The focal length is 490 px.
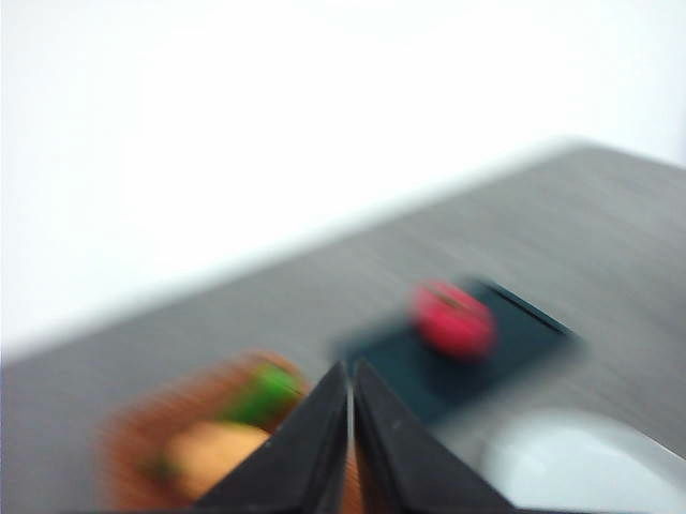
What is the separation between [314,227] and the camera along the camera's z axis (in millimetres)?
846

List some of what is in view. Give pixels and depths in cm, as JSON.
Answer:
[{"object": "tomato", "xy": [456, 317], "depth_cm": 57.4}]

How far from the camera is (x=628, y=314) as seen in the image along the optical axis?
24.70 inches

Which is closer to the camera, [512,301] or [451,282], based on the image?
[512,301]

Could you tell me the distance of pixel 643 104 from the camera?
1.05m

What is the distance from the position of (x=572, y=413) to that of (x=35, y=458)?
0.54 m

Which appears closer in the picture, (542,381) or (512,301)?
(542,381)

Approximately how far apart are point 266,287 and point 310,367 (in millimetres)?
186

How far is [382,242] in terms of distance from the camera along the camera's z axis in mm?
817

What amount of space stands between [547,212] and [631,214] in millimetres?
137

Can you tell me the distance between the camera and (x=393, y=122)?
83.7 centimetres

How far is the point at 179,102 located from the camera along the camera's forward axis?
2.127ft

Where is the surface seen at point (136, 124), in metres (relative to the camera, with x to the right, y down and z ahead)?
(-0.279, -0.173, 0.636)

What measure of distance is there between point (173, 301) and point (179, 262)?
72 millimetres

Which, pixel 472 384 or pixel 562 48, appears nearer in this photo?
pixel 472 384

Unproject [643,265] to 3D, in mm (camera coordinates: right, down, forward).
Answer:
(429, 11, 718)

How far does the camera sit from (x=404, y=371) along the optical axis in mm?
560

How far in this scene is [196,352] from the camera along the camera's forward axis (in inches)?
24.07
